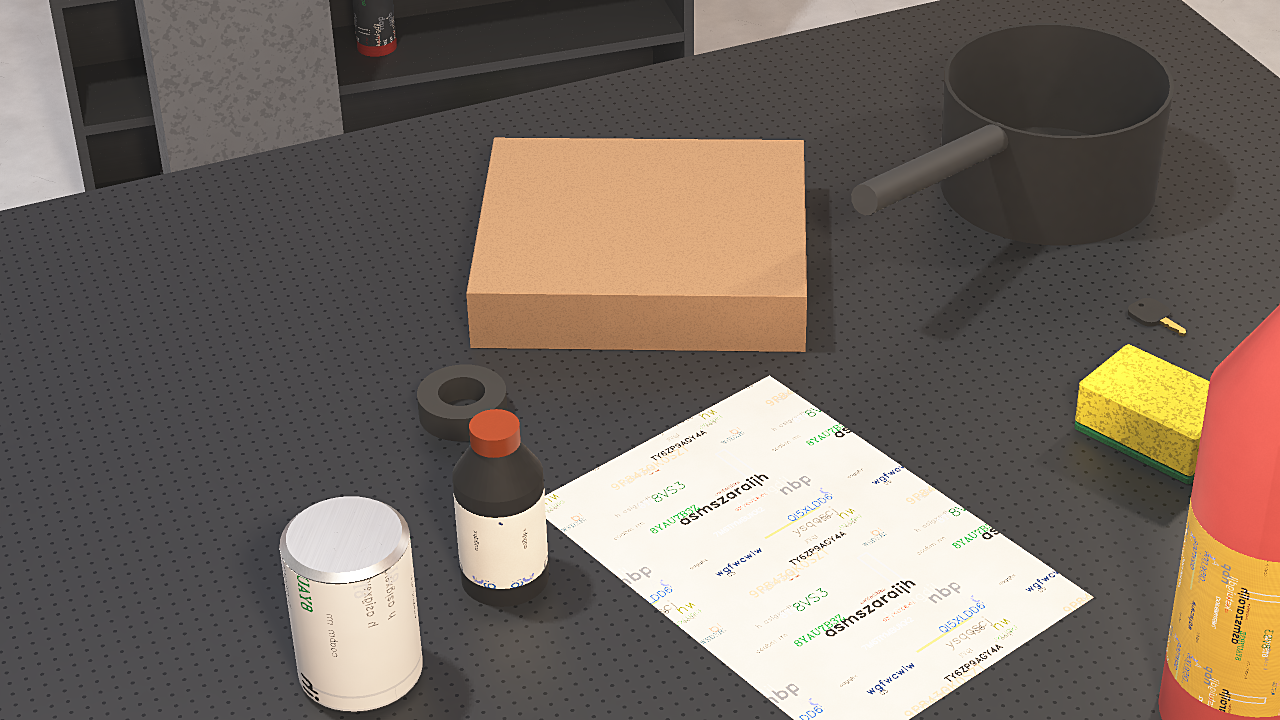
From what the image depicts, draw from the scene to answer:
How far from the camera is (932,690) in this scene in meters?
1.390

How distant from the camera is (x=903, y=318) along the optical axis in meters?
1.688

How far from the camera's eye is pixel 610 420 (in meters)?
1.600

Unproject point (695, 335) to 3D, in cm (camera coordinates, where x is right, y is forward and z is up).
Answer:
(3.9, 165.2, 1.7)

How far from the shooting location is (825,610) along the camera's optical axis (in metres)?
1.447

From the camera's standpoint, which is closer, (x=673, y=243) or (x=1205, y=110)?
(x=673, y=243)

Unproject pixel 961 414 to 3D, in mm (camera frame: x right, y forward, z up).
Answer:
(218, 1599, -37)

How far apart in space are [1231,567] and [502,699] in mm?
427

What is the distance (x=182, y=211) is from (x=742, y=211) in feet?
1.438

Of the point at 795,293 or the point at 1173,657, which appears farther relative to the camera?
the point at 795,293

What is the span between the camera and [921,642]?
1423mm

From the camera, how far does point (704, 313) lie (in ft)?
5.382

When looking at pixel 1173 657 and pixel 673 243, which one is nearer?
pixel 1173 657

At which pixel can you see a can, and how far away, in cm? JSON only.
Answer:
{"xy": [352, 603], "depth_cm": 132.8}

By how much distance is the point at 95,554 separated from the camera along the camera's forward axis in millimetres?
1501

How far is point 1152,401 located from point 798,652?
307 mm

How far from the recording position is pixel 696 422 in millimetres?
1596

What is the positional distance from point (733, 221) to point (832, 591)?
0.348 meters

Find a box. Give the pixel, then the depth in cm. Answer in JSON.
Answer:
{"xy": [641, 246], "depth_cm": 168.0}
